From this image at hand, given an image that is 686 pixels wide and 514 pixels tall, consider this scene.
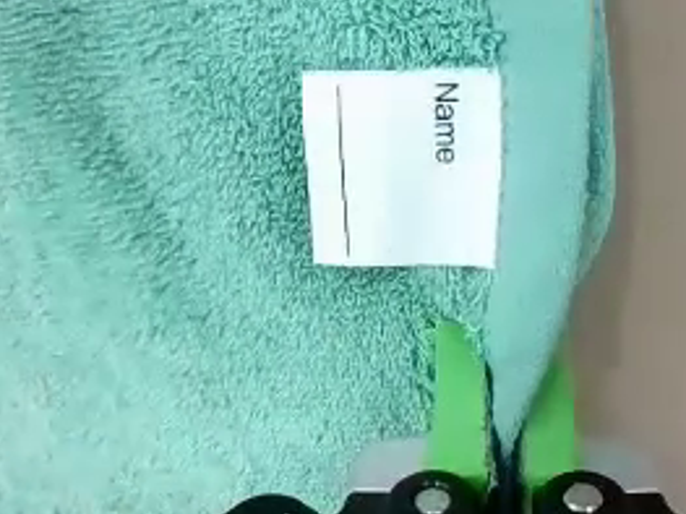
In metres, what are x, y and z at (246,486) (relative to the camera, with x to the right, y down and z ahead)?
(-0.019, 0.043, 0.174)

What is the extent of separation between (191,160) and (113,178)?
0.015 meters

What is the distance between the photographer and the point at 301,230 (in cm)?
15.2

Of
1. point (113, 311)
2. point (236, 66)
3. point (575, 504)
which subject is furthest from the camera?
point (113, 311)

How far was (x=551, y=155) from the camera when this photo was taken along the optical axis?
0.430 feet

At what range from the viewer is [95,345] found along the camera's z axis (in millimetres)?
171

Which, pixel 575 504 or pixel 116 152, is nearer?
pixel 575 504

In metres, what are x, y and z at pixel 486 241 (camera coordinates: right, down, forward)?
(0.021, -0.002, 0.141)

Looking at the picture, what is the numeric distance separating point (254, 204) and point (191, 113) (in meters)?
0.018

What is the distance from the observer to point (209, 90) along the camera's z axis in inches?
5.80

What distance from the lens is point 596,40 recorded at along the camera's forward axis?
0.127 m

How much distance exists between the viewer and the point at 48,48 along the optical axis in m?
0.151

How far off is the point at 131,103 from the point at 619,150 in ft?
0.269

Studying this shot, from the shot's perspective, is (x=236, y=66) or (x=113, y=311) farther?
(x=113, y=311)

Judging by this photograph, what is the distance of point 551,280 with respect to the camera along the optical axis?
0.438ft

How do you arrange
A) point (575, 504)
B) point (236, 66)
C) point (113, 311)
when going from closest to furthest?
point (575, 504), point (236, 66), point (113, 311)

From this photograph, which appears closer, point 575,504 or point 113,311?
point 575,504

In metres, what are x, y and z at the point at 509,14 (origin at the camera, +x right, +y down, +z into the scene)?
(0.023, -0.034, 0.129)

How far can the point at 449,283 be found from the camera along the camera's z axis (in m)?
0.147

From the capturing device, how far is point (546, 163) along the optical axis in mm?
132

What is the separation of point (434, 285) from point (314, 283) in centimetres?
2.0

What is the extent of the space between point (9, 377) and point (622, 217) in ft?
0.394
